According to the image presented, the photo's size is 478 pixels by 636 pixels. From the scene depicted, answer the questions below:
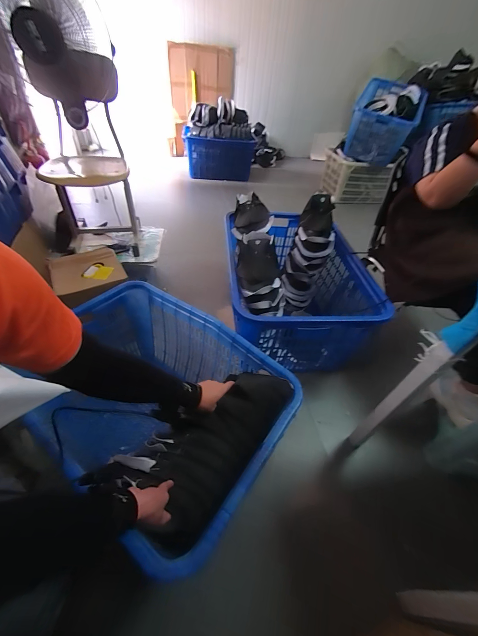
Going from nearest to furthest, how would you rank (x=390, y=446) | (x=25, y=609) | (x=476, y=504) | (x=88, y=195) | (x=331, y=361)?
(x=25, y=609), (x=476, y=504), (x=390, y=446), (x=331, y=361), (x=88, y=195)

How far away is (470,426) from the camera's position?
892 millimetres

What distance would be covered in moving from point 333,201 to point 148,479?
1.344m

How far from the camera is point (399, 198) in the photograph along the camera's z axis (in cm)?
107.9

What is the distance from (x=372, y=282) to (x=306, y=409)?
584 millimetres

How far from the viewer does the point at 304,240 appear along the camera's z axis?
4.365 ft

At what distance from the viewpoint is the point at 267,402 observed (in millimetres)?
726

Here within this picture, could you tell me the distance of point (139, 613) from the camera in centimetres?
77.5

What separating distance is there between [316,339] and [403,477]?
0.570 m

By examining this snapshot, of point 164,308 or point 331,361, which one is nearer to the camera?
point 164,308

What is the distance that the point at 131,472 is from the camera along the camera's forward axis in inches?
24.53

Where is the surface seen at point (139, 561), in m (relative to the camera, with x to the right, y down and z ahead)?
(-0.171, 0.418, 0.458)

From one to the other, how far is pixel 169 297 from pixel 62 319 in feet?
1.973

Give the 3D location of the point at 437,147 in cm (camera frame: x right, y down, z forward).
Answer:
(66.3, -57.0, 89.0)

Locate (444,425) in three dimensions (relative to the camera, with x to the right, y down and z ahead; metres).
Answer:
(0.749, 0.393, 0.973)

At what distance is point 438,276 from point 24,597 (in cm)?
124.5

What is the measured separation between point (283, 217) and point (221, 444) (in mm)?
1220

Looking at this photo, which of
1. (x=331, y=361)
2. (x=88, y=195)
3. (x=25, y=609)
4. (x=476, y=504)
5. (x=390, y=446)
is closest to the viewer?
(x=25, y=609)

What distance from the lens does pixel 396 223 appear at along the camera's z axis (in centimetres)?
105.5

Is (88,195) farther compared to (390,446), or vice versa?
(88,195)

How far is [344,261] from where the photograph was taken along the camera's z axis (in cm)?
128.7

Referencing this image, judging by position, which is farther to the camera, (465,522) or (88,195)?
(88,195)

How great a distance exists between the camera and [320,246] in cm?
129.8
